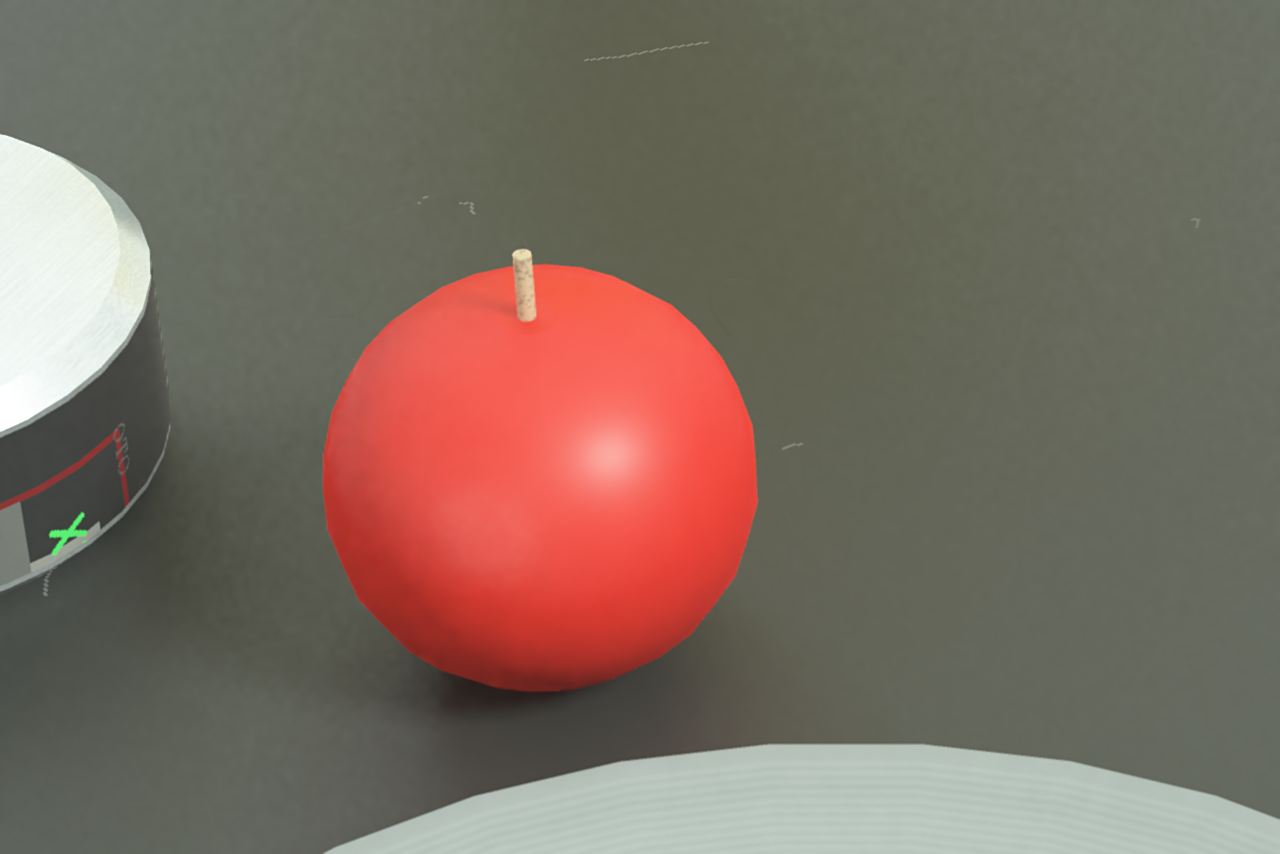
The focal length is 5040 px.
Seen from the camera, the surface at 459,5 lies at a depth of 845 millimetres.
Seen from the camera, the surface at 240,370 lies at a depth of 766 millimetres.
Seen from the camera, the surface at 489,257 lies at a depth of 786 millimetres.
